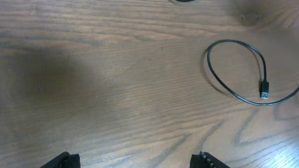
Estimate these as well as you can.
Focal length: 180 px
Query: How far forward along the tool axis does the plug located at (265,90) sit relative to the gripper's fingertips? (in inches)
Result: 12 in
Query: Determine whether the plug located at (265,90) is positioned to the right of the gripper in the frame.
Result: yep
